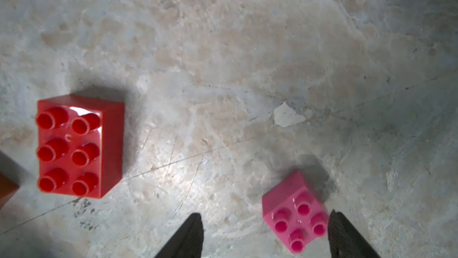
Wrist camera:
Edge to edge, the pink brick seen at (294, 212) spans 3.1 centimeters.
